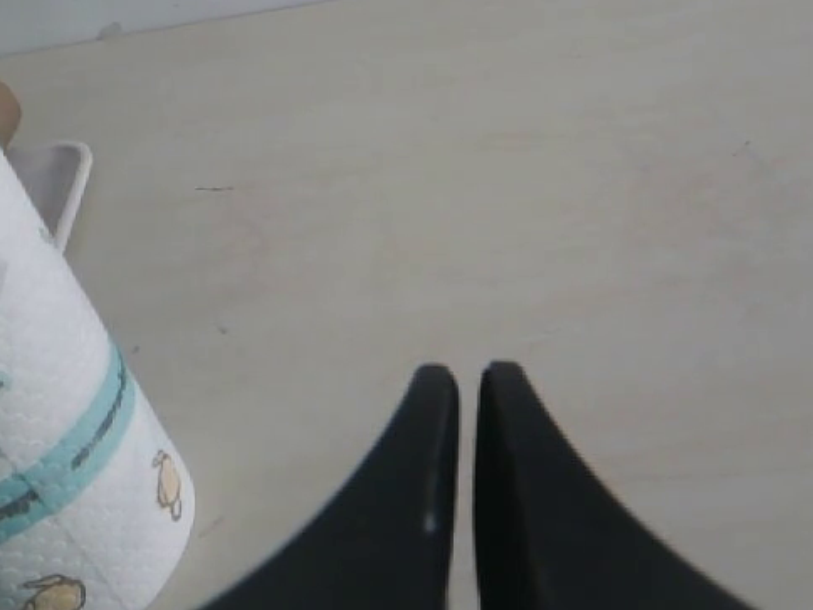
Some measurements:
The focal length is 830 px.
Is the roll at (24, 407) right of the gripper or left of it? left
How far in the gripper's pointing direction does the roll at (24, 407) lie beyond the fingertips, in mm? Number only. 91
